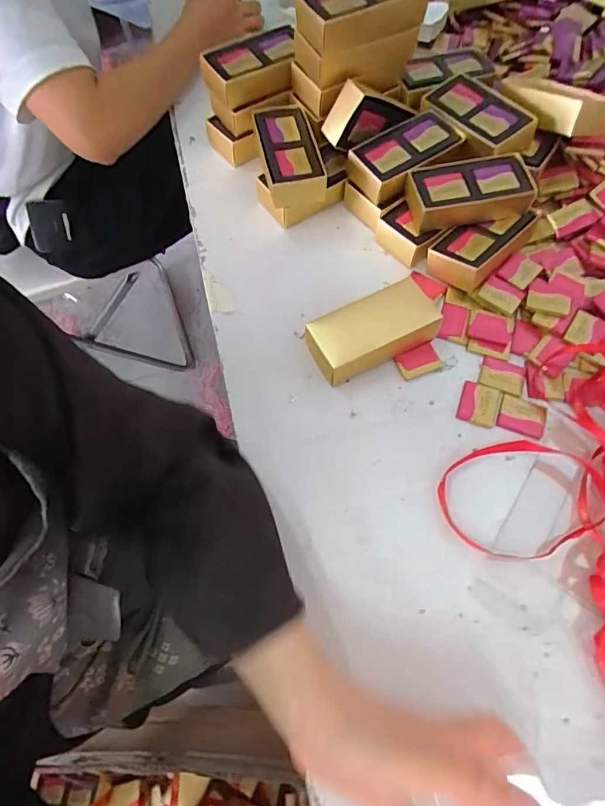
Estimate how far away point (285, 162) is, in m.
0.459
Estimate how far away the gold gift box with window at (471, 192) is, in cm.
45.5
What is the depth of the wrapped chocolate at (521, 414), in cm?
40.7
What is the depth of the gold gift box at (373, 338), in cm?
42.3
